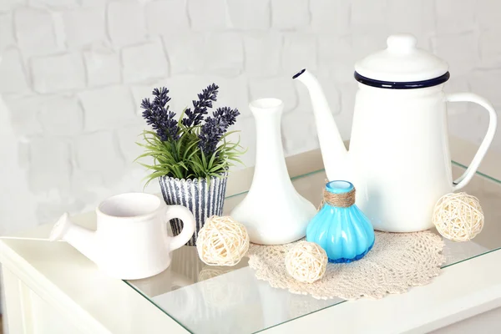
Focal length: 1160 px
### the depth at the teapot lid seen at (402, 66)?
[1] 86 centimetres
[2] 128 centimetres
2

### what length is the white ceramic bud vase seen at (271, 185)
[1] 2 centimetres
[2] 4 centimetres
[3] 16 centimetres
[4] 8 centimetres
3

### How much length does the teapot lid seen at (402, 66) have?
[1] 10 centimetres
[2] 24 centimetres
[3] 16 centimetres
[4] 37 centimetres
1

